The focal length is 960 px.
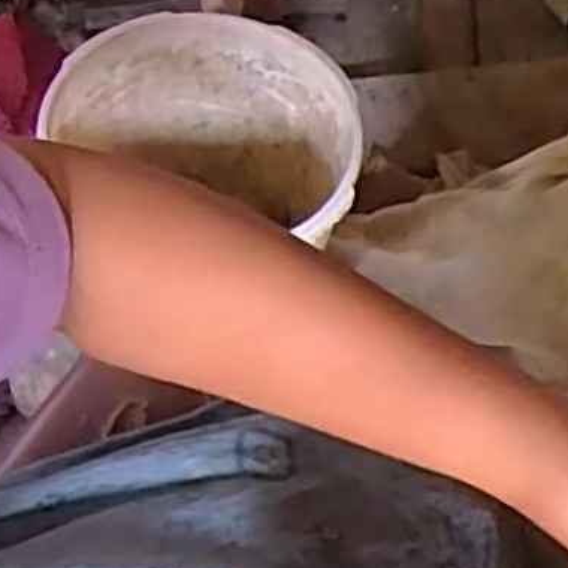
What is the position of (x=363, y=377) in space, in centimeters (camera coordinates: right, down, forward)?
(2.8, 3.2, 34.8)

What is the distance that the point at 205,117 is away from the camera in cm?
82.9

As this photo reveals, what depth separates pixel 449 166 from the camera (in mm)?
923

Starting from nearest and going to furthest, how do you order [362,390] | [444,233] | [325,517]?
1. [362,390]
2. [325,517]
3. [444,233]

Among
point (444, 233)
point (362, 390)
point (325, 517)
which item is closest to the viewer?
point (362, 390)

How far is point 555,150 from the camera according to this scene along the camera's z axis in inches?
27.88

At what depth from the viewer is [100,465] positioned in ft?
1.826

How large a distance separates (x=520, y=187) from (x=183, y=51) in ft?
0.936

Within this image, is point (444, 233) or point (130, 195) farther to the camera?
point (444, 233)

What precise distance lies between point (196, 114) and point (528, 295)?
0.341 metres

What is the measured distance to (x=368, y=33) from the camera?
1.095m

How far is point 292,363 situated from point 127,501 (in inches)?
8.99

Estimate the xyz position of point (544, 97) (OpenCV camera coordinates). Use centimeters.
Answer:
(27.5, -19.7, 101.0)

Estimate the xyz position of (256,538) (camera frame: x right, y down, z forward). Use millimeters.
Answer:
(-15, 133, 532)

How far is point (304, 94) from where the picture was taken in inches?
30.09

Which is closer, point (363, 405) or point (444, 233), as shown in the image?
point (363, 405)

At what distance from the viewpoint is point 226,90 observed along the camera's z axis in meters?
0.803

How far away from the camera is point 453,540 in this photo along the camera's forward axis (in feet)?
1.906

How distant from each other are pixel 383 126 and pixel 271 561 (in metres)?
0.548

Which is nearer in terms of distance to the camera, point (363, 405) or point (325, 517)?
point (363, 405)

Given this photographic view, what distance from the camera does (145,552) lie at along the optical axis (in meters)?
0.515

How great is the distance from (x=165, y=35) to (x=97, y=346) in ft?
1.397
